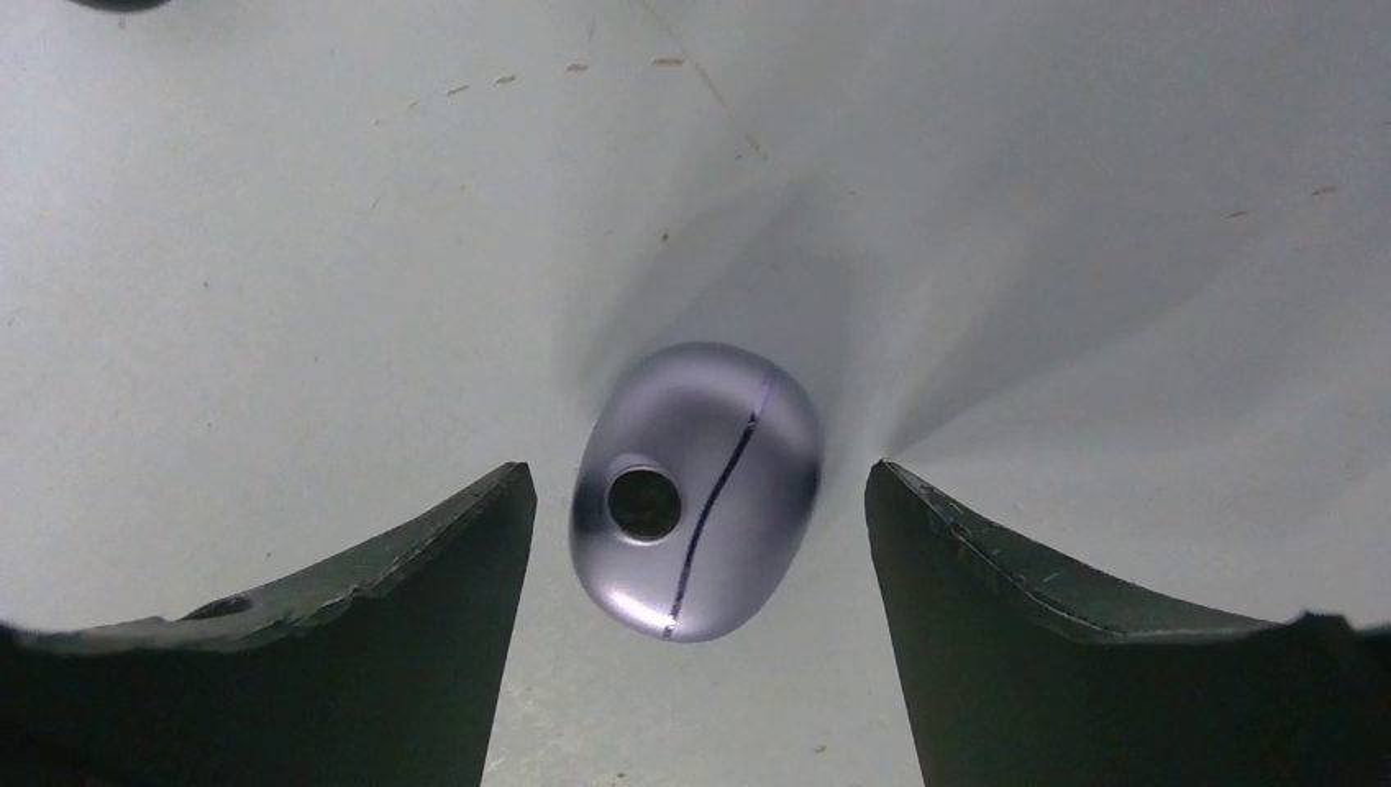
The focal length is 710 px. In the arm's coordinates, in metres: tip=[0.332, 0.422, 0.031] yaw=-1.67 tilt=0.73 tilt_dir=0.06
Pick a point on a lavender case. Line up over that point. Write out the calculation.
Lavender case: at (696, 489)
Spot straight below the gripper: (698, 477)
Gap right in the image ≈ 0.002 m
Gap up in the image ≈ 0.002 m
Image right, in the arm's axes = (cos(yaw), sin(yaw)) = (cos(-1.67), sin(-1.67)) = (-0.099, -0.995)
Image up, in the arm's axes = (-sin(yaw), cos(yaw)) = (0.995, -0.099)
Move = gap right × image right + gap up × image up = 0.002 × (-0.099, -0.995) + 0.002 × (0.995, -0.099) = (0.002, -0.002) m
New position = tip + move = (0.332, 0.422) + (0.002, -0.002) = (0.334, 0.420) m
Length of the move = √(0.002² + (-0.002)²) = 0.003 m
Lined up already (within 0.02 m)? 0.003 < 0.02, so yes
